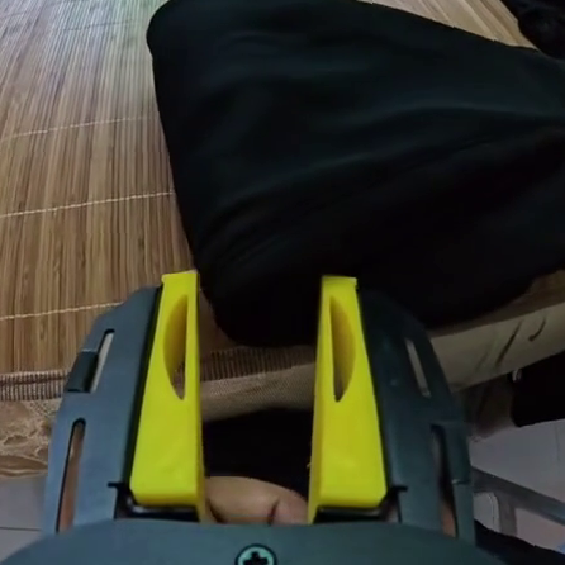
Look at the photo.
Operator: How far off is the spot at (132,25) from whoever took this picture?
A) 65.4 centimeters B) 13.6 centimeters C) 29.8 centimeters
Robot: C)
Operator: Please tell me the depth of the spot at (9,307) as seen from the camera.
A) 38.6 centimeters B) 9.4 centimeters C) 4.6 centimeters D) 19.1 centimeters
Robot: D)
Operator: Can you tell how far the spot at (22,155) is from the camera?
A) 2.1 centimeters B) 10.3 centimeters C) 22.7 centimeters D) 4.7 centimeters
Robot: C)
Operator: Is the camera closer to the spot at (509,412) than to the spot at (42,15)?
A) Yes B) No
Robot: B)
